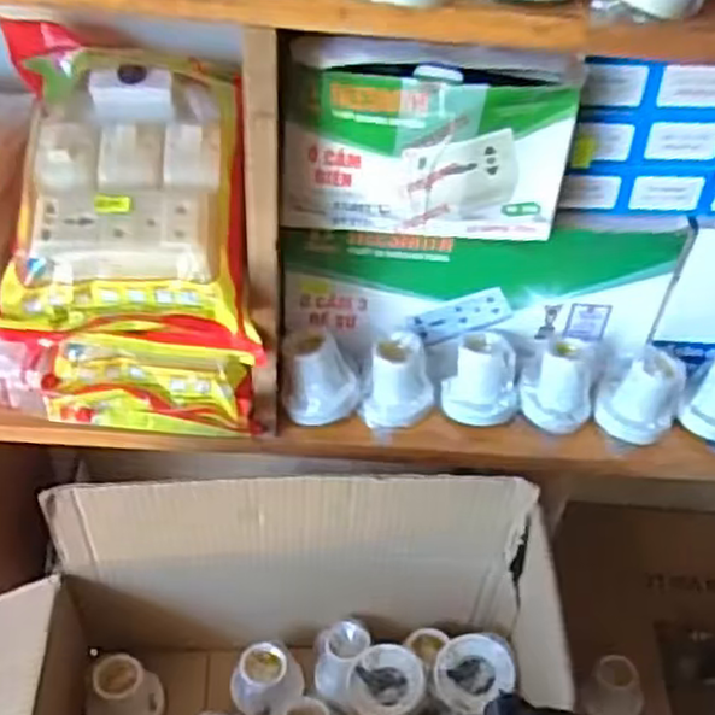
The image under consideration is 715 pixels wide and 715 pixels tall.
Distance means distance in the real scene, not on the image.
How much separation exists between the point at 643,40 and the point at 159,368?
0.338 metres

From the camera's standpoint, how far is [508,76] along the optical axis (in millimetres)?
506

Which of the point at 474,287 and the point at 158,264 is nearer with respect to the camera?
the point at 158,264

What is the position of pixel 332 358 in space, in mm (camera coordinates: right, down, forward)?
(-18, 3, 626)

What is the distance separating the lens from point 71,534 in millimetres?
564

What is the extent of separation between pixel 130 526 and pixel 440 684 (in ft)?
0.822

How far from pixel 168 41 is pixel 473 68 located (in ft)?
0.856

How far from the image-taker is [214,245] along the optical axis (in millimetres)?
531

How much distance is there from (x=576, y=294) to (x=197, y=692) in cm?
42.4

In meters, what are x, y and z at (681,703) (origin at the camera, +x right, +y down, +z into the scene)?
(0.342, 0.364, 0.861)

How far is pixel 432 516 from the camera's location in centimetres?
58.7

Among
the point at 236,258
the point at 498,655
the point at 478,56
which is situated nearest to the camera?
the point at 478,56

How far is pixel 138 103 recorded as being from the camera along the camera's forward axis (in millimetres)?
584

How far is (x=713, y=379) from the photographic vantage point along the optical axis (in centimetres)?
65.1

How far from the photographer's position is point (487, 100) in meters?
0.502

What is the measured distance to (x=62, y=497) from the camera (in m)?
0.536

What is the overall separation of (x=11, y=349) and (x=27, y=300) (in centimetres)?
9.4

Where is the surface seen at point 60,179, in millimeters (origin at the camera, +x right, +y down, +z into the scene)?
(-180, -105, 546)

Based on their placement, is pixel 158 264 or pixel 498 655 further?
pixel 498 655

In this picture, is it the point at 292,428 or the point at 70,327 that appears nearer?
the point at 70,327

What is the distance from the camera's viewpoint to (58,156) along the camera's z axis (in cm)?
55.5

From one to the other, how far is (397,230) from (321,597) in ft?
0.930

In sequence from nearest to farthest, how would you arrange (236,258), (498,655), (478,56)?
(478,56) → (236,258) → (498,655)
